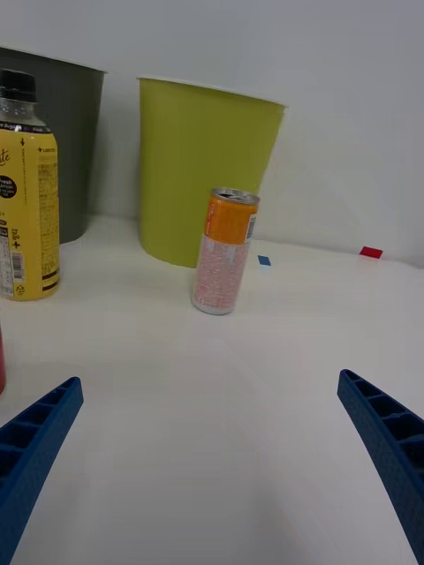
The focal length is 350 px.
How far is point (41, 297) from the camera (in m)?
0.364
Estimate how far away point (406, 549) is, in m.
0.204
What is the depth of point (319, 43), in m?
0.519
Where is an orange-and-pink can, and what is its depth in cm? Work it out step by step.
Position in the image: (226, 252)
Edge pixels: (213, 315), (236, 189)
Apparent span = √((236 − 213)² + (315 − 189)²) = 128 px
Physical span ≈ 14.0 cm
Depth = focal length × physical span / apparent span = 350 × 14.0 / 128 = 38.3 cm
